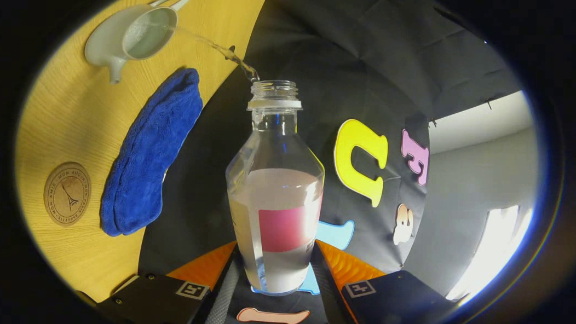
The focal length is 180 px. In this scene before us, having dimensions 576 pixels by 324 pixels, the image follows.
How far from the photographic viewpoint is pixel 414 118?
2.493 ft

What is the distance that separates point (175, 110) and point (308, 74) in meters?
0.520

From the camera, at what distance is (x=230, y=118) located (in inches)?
19.70

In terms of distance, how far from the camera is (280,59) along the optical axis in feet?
1.825

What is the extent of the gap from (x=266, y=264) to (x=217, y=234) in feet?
1.264

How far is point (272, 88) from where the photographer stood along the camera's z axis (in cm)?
8.4

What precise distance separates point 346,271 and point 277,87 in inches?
4.88

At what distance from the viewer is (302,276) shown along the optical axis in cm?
11.8

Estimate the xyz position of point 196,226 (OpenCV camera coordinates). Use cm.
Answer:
(-24.1, 19.4, 39.1)

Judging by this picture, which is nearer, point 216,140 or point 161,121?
point 161,121

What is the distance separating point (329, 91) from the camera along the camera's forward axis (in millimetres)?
633

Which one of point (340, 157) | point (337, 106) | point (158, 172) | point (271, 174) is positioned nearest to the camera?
point (271, 174)

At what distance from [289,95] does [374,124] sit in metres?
0.757

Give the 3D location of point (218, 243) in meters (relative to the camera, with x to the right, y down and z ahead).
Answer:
(-0.184, 0.252, 0.401)

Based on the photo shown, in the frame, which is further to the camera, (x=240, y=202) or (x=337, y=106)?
(x=337, y=106)

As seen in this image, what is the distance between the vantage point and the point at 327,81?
0.616 m

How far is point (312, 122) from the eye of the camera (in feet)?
2.035

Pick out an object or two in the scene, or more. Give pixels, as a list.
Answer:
- coaster (67, 194)
- white teapot (131, 33)
- clear water bottle (275, 195)
